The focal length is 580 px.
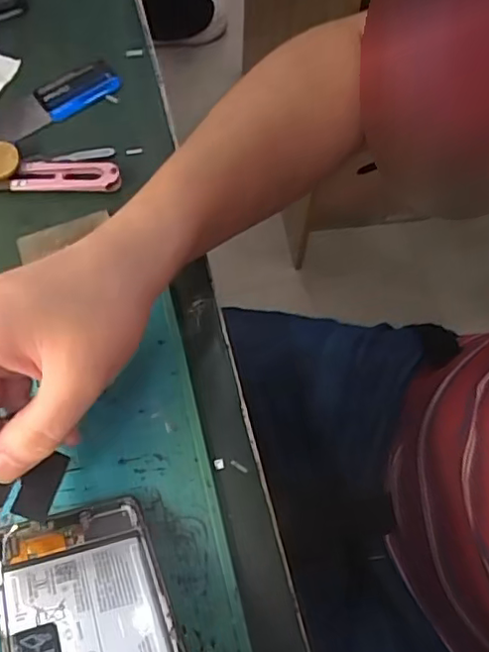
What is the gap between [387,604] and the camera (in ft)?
1.549

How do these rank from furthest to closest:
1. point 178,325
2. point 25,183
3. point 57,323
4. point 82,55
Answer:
point 82,55 > point 25,183 > point 178,325 > point 57,323

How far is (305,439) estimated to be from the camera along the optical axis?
0.591m

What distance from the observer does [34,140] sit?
403 mm

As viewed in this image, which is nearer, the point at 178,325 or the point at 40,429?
the point at 40,429

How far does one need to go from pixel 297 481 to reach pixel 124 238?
38.7 centimetres

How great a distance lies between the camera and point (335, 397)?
0.600 meters

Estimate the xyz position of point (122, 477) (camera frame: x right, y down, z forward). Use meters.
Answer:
(-0.065, 0.081, 0.295)

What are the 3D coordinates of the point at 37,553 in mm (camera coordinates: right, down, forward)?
(-99, 109, 255)

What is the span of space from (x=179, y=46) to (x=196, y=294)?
1284 millimetres

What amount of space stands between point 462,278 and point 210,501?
1.028 m

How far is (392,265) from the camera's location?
4.028 ft

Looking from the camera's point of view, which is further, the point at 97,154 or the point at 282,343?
the point at 282,343

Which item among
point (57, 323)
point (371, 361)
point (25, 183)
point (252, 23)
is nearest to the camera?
point (57, 323)

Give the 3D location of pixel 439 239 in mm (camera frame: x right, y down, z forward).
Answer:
(386, -162, 1241)

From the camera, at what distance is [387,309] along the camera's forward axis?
3.929ft

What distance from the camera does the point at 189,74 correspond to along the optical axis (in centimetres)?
146.6

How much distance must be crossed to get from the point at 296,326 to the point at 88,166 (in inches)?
12.44

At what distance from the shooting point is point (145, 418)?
1.022ft

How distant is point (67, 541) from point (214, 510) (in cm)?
7.6

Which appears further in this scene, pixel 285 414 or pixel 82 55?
pixel 285 414

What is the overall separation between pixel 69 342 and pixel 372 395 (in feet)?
1.365

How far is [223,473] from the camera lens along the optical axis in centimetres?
30.0
